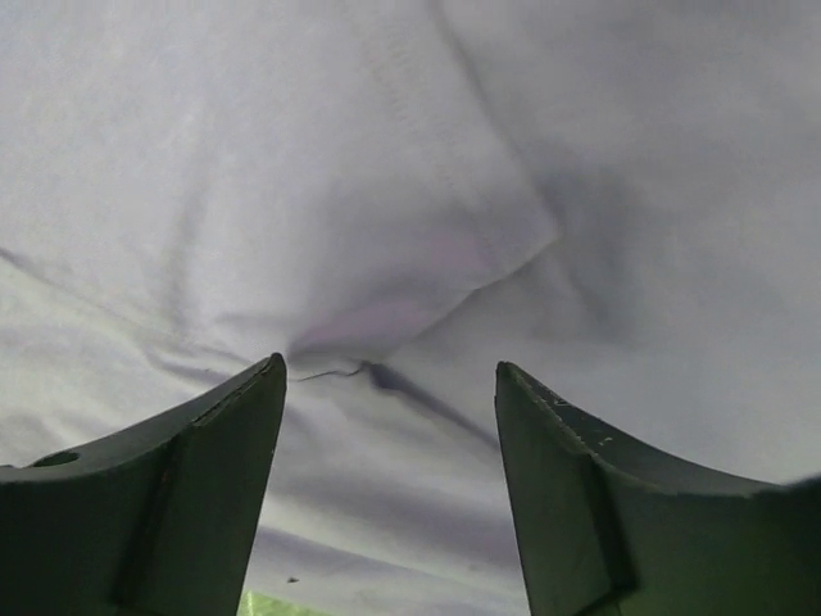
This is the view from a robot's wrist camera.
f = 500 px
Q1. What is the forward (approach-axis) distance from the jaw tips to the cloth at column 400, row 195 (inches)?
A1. Along where the gripper points, the separation between its tips and the cloth at column 400, row 195 is 1.7in.

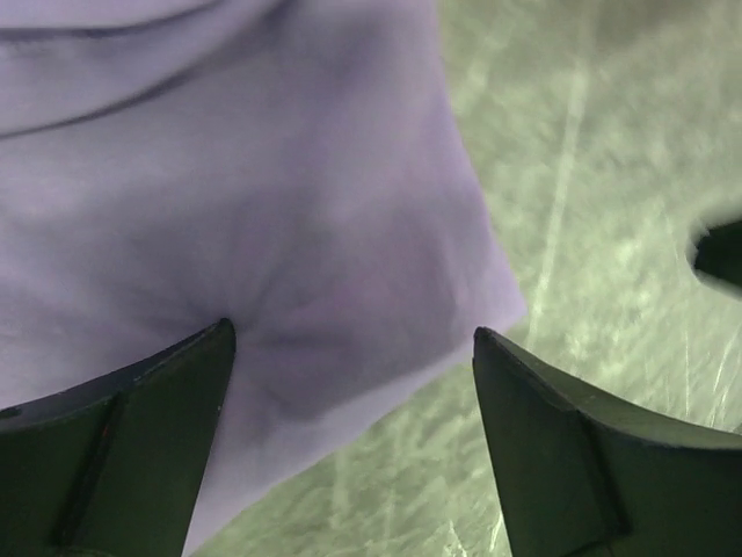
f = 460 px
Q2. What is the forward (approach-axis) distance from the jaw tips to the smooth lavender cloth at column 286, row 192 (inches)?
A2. Along where the gripper points, the separation between its tips and the smooth lavender cloth at column 286, row 192 is 1.3in.

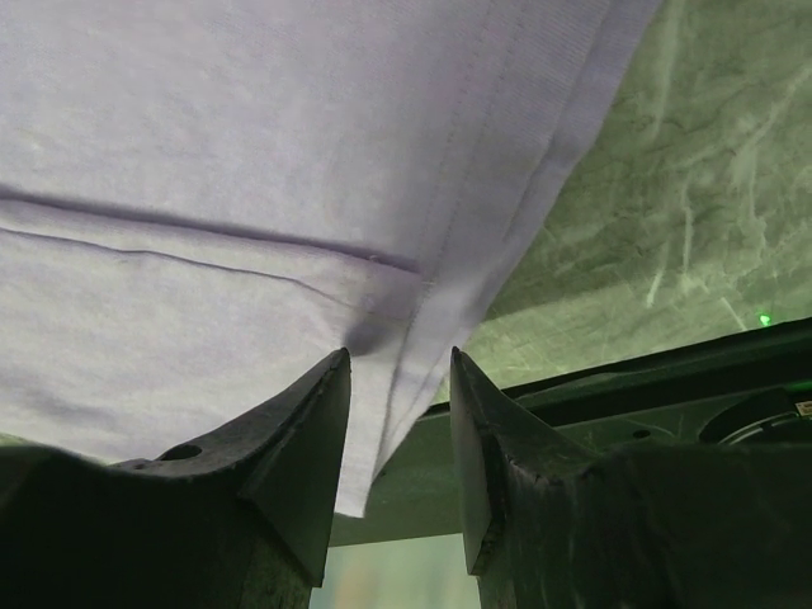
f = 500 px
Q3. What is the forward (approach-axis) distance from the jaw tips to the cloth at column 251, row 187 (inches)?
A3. Along where the gripper points, the separation between its tips and the cloth at column 251, row 187 is 0.9in.

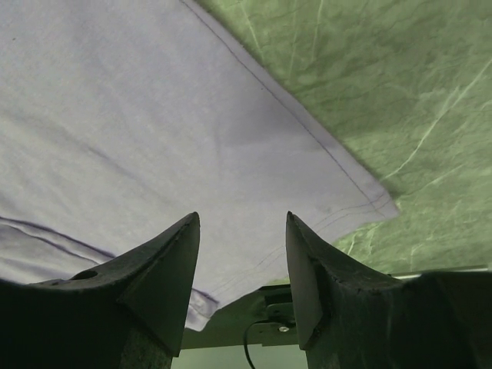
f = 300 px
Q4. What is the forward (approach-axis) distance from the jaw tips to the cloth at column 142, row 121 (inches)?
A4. Along where the gripper points, the separation between its tips and the cloth at column 142, row 121 is 2.1in.

